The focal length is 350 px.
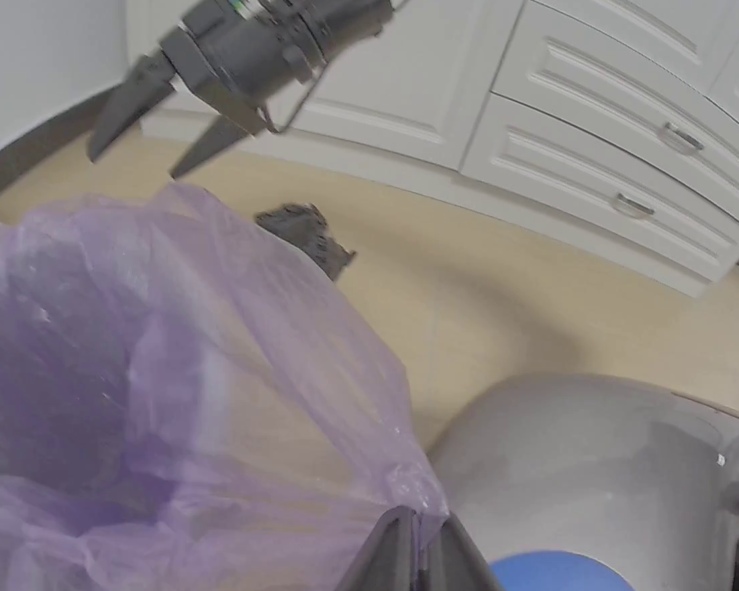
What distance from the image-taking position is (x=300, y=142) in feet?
2.425

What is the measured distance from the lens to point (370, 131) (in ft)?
2.239

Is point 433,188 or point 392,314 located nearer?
point 392,314

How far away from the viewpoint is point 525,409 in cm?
16.6

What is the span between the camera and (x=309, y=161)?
0.772 meters

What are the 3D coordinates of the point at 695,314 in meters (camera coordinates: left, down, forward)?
(-0.852, 0.028, 0.677)

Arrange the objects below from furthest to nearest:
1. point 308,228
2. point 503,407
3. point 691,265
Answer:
1. point 691,265
2. point 308,228
3. point 503,407

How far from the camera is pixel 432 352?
1.542ft

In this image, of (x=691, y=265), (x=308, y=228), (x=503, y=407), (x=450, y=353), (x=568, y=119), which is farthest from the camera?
(x=691, y=265)

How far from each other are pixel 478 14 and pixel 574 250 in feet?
1.804

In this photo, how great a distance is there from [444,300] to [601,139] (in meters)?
0.453

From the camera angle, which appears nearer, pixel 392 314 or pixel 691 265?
pixel 392 314

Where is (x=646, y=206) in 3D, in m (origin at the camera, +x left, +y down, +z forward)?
(-0.593, -0.211, 0.605)

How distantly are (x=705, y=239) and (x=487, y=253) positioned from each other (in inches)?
22.11

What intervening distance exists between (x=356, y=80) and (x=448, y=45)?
0.601ft

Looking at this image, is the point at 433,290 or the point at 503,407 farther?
the point at 433,290

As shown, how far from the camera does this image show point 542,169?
25.26 inches

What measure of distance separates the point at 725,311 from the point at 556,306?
0.732 meters

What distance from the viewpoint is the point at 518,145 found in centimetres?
62.6

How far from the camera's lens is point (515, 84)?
0.547 metres

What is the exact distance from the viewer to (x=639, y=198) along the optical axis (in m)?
0.601

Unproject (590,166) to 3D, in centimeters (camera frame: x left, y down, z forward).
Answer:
(-43.8, -27.3, 60.2)

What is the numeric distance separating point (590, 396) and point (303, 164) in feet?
2.498
